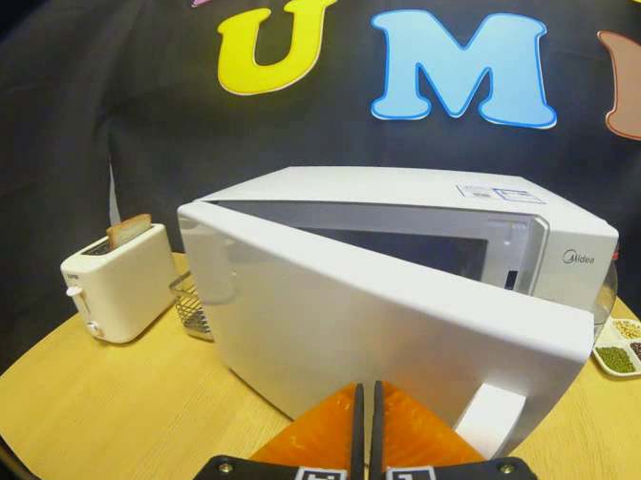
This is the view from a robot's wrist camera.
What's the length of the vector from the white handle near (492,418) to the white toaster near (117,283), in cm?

51

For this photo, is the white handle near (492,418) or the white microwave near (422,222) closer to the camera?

white handle

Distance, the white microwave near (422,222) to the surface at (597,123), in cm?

51

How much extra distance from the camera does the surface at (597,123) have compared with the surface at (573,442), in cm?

20

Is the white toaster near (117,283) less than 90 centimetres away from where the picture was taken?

Yes.

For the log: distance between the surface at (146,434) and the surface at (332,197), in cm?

37

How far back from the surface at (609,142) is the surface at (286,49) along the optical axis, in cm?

19

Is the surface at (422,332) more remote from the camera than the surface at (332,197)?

No.

